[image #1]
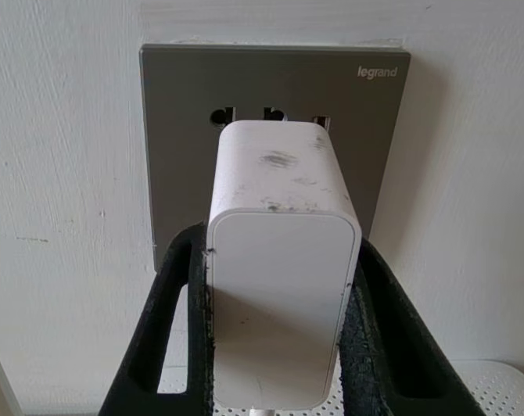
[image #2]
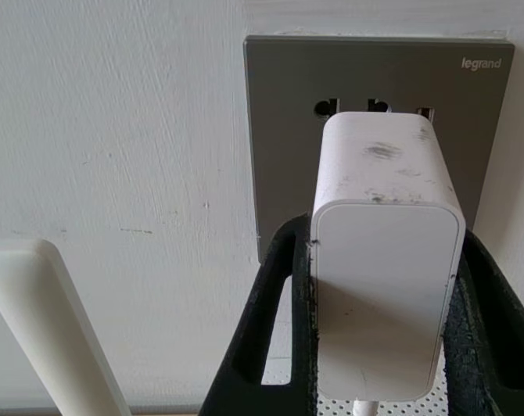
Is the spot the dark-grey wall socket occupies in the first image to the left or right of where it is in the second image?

Left

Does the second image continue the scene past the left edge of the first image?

Yes

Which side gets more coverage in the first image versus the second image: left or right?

Right

